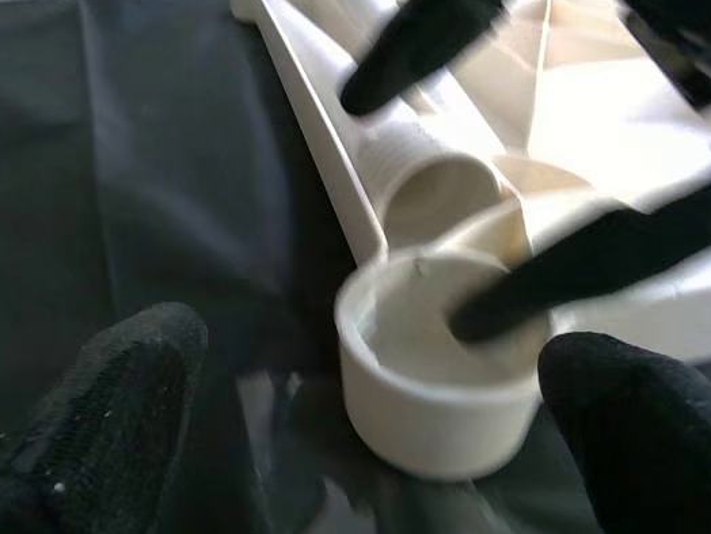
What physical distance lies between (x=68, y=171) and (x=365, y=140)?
17.1 cm

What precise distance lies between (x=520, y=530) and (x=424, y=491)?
1.09 inches

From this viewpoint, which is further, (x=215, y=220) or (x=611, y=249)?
(x=215, y=220)

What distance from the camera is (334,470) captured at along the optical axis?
0.166 meters

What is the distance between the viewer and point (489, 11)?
166 millimetres

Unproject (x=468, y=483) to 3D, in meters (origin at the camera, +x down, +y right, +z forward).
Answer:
(0.063, 0.033, 0.164)

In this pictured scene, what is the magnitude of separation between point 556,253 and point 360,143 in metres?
0.133

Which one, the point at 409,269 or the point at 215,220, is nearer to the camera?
the point at 409,269

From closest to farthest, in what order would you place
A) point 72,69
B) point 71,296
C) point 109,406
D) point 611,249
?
point 109,406
point 611,249
point 71,296
point 72,69

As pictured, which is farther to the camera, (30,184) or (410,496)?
(30,184)

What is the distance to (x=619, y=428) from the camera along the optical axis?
0.256 ft

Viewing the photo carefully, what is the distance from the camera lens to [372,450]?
17.0cm

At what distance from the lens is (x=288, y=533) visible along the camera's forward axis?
15.1 cm

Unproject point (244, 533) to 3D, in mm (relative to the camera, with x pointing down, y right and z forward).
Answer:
(72, -30, 150)

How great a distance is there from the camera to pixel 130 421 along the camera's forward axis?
6.9 centimetres

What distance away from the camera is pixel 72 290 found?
0.224 meters

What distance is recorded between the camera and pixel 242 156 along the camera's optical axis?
0.309 m

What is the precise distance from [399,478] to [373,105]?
0.126 meters

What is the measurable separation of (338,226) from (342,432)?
0.105 metres

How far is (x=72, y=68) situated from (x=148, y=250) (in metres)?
0.255

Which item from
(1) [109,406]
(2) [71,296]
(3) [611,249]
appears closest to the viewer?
(1) [109,406]

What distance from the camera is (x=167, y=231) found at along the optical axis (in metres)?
0.255

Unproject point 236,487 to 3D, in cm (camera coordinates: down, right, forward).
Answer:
(6.4, -3.4, 16.0)
